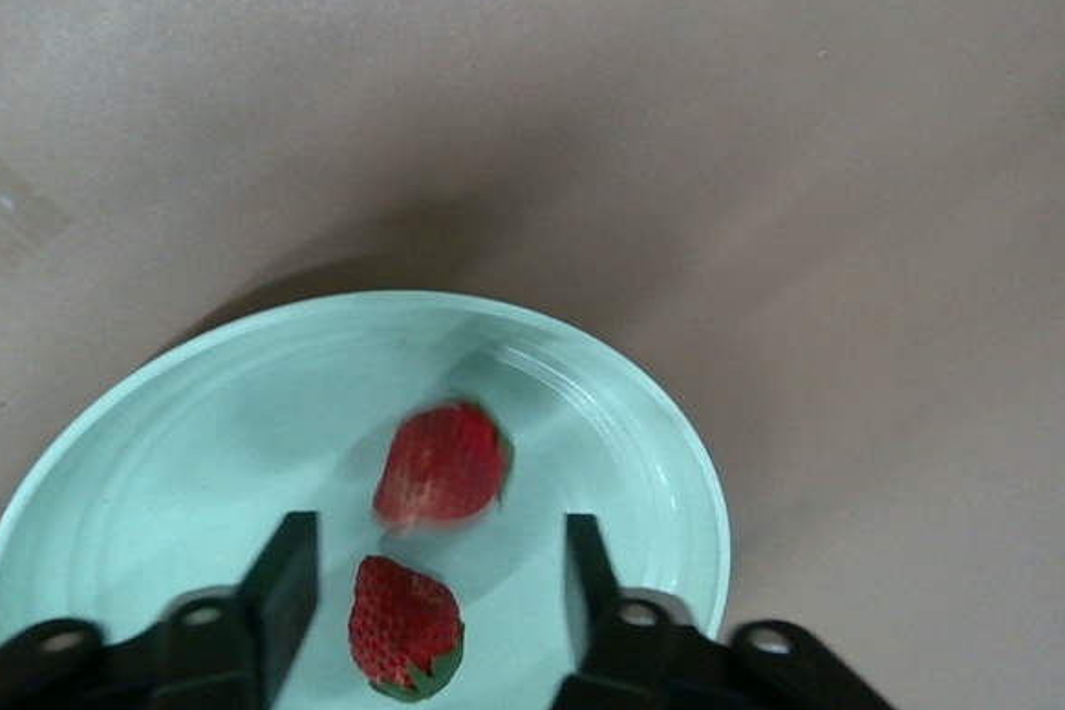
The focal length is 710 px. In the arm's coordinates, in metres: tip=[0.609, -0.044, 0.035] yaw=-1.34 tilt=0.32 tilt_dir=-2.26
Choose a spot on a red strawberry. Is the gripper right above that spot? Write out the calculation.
Red strawberry: pixel (403, 619)
Spot straight below the gripper: (430, 499)
Gap right in the image ≈ -0.009 m
Gap up in the image ≈ -0.036 m
Image right, in the arm's axes = (cos(yaw), sin(yaw)) = (cos(-1.34), sin(-1.34)) = (0.229, -0.973)
Image up, in the arm's axes = (-sin(yaw), cos(yaw)) = (0.973, 0.229)
Move = gap right × image right + gap up × image up = -0.009 × (0.229, -0.973) + (-0.036) × (0.973, 0.229) = (-0.037, 0.001) m
Goal = tip + move = (0.609, -0.044) + (-0.037, 0.001) = (0.572, -0.043) m
Distance to move = √((-0.037)² + 0.001²) = 0.037 m
Lined up (within 0.02 m)? 0.037 ≥ 0.02, so no
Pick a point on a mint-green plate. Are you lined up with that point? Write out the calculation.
Mint-green plate: pixel (269, 414)
Spot straight below the gripper: (430, 499)
Gap right in the image ≈ -0.038 m
Gap up in the image ≈ 0.020 m
Image right, in the arm's axes = (cos(yaw), sin(yaw)) = (cos(-1.34), sin(-1.34)) = (0.229, -0.973)
Image up, in the arm's axes = (-sin(yaw), cos(yaw)) = (0.973, 0.229)
Move = gap right × image right + gap up × image up = -0.038 × (0.229, -0.973) + 0.020 × (0.973, 0.229) = (0.011, 0.042) m
Goal = tip + move = (0.609, -0.044) + (0.011, 0.042) = (0.620, -0.002) m
Distance to move = √(0.011² + 0.042²) = 0.043 m
Lined up (within 0.02 m)? 0.043 ≥ 0.02, so no
